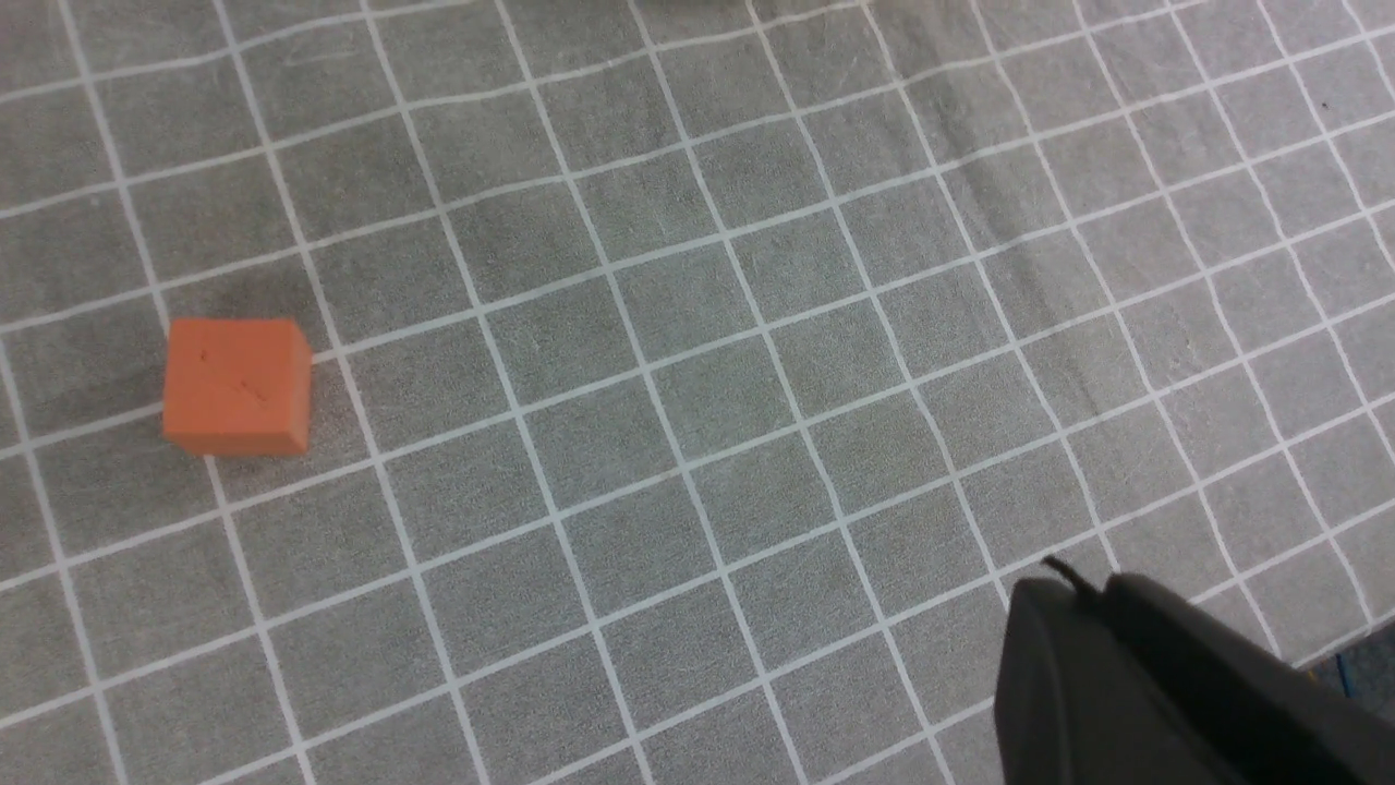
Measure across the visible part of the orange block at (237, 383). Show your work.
Real span ≈ 4.3 cm
Edge pixels: (237, 456), (238, 319)
Span in pixels = √((238 - 237)² + (456 - 319)²) = 137 px
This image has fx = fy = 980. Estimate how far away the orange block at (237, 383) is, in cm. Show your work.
Depth = focal length × real span / span in pixels = 980 × 4.3 / 137 = 30.8 cm
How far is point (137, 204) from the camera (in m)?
0.331
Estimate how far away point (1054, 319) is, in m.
0.409
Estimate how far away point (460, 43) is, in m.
0.375
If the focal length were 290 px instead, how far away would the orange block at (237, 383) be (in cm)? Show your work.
Depth = focal length × real span / span in pixels = 290 × 4.3 / 137 = 9.1 cm
